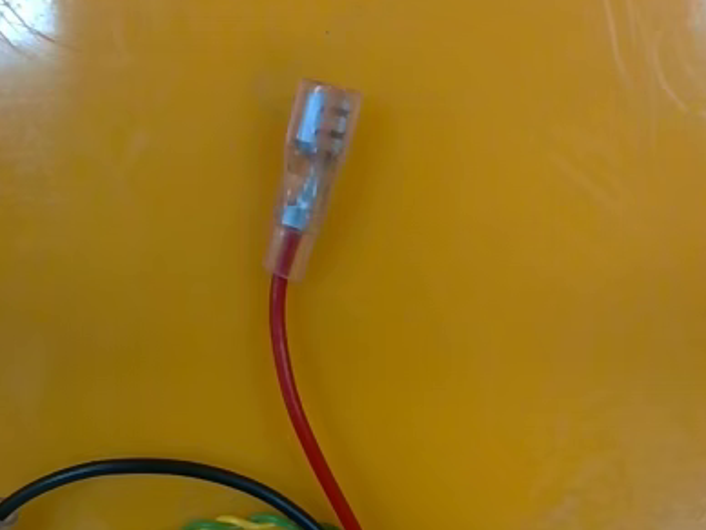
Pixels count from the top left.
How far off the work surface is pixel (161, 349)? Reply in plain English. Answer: Pixel (161, 349) is 0.0 inches above the work surface.
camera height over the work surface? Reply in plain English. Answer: The camera is 3.6 inches above the work surface.
